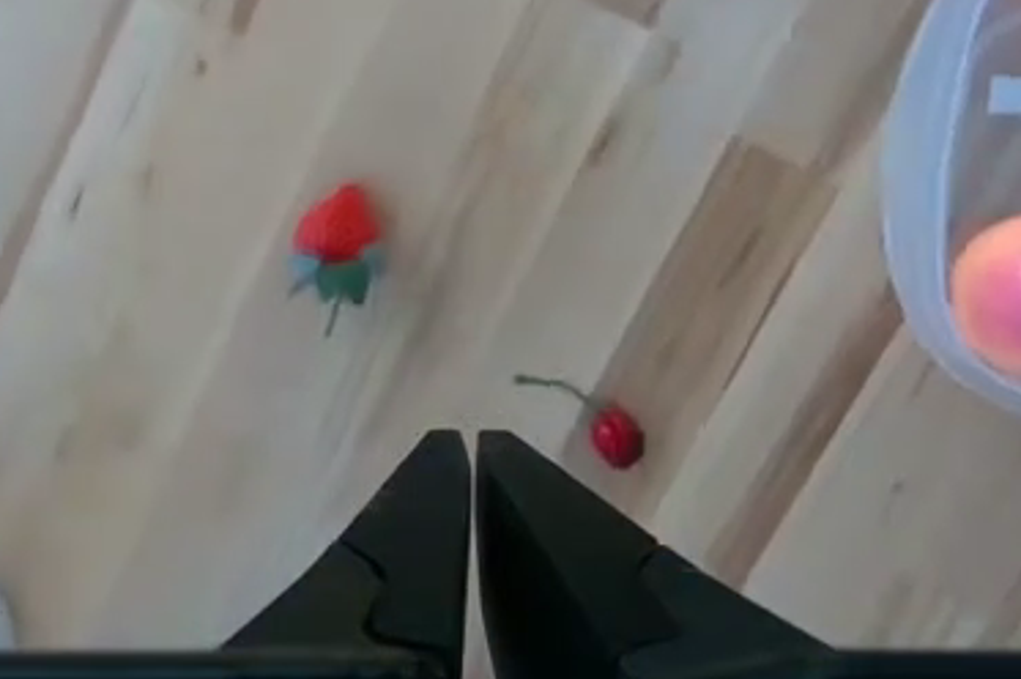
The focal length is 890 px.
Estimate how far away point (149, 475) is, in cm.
35.4
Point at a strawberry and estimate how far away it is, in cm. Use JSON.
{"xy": [338, 255], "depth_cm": 30.6}
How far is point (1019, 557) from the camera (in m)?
0.328
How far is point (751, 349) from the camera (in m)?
0.326
